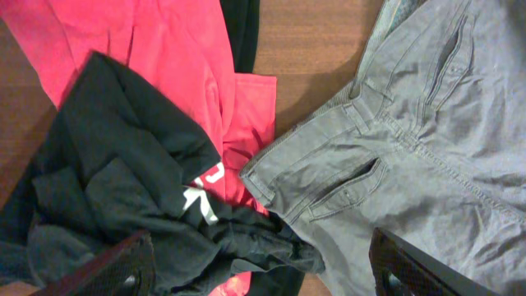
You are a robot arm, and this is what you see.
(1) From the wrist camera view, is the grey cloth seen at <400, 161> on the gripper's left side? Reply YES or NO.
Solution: NO
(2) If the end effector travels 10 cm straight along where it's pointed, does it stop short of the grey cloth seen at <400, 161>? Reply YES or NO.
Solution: YES
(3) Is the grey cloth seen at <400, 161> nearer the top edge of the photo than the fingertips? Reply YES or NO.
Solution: YES
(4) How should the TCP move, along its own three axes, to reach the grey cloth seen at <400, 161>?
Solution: 18.8 cm to the right / 10.4 cm down / 24.9 cm forward
